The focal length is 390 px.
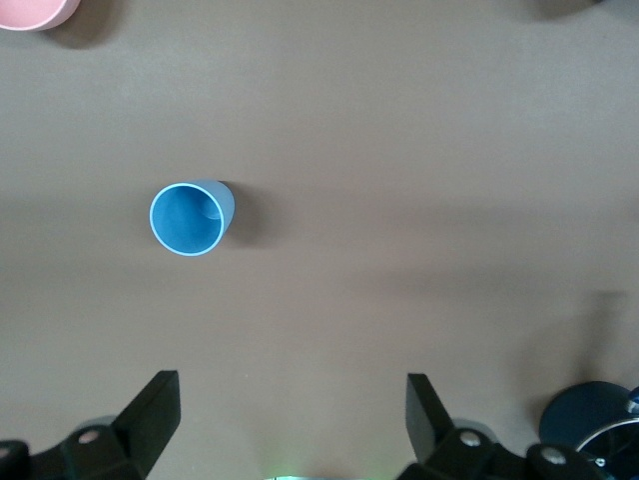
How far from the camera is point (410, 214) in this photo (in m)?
0.50

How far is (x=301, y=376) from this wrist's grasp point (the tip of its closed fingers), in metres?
0.44

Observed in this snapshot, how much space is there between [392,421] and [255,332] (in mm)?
261

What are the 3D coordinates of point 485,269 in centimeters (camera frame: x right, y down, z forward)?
(22.4, 3.8, 52.6)

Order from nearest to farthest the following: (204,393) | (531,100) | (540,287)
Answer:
(531,100), (540,287), (204,393)

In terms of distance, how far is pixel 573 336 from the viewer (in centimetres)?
55.6

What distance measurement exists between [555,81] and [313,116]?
0.29 m

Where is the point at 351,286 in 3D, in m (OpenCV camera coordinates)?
(0.041, 0.062, 0.535)

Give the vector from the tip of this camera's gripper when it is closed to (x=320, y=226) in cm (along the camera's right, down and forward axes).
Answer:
(0.9, -8.0, 34.6)

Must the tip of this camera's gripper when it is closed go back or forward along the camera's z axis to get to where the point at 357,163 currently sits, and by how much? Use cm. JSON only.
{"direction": "forward", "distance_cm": 32.1}

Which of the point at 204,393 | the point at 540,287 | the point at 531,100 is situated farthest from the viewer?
the point at 204,393

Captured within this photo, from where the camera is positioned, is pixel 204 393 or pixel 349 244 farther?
pixel 204 393

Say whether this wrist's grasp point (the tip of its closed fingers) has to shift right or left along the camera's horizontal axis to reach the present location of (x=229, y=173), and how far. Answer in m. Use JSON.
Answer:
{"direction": "left", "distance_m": 0.107}

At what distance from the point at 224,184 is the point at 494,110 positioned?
34.7 cm

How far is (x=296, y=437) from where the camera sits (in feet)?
2.01

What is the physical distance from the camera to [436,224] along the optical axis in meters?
0.51

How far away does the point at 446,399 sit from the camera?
0.59 meters

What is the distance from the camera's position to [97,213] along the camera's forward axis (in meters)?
0.51

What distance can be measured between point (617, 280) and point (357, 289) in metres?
0.36

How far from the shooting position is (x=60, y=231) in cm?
51.6

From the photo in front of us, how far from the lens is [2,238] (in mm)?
519

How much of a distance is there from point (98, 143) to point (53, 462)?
47.1cm

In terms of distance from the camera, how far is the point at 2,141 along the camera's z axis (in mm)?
482

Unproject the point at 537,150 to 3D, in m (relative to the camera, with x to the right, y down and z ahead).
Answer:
(0.269, -0.114, 0.479)

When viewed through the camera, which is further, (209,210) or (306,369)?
(306,369)

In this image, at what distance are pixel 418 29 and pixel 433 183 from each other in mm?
180
